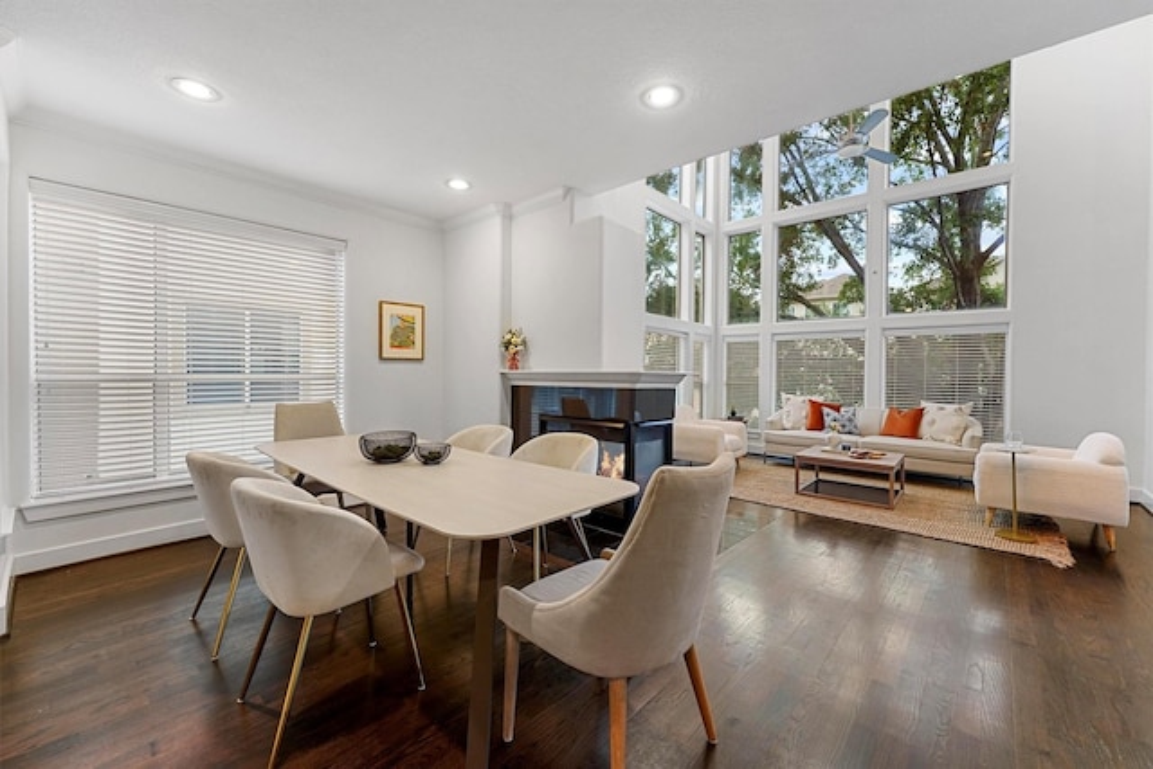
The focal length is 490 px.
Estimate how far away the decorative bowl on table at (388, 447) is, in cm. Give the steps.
Endpoints: (358, 447), (416, 444)
Actual size: about 25.8 cm
Size in pixels = sqrt((416 - 358)^2 + (447 - 444)^2) = 58 px
Distance from the camera = focal length * actual size / size in pixels = 490 * 25.8 / 58 = 218.0 cm
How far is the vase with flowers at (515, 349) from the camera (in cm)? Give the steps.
Endpoints: (513, 327), (513, 370)
Actual size: about 37.3 cm
Size in pixels = 370 - 327 = 43 px
Distance from the camera = focal length * actual size / size in pixels = 490 * 37.3 / 43 = 425.0 cm
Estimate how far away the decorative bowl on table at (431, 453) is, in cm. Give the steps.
Endpoints: (414, 453), (450, 453)
Actual size: about 15.8 cm
Size in pixels = 450 - 414 = 36 px
Distance from the camera = focal length * actual size / size in pixels = 490 * 15.8 / 36 = 215.1 cm
